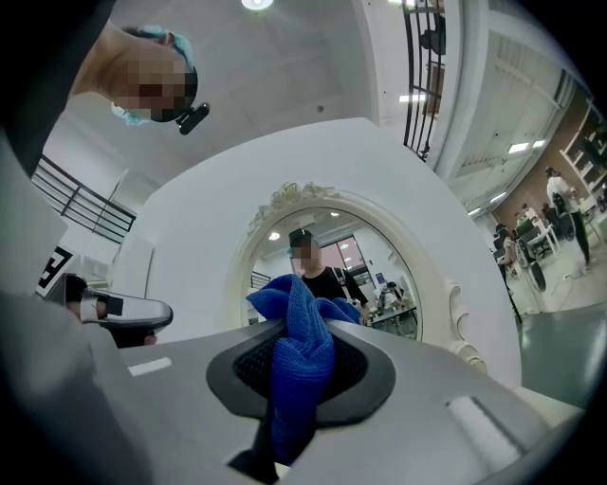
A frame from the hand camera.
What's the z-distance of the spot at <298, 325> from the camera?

Close to 8.2 centimeters.

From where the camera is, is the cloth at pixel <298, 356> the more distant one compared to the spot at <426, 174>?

no

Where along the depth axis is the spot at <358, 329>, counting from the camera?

It's roughly 7.8 centimeters from the lens.

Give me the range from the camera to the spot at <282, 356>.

Close to 6.6 centimeters.

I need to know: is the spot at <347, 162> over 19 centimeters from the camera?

yes

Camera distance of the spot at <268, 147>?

Somewhere near 73.6 centimeters.

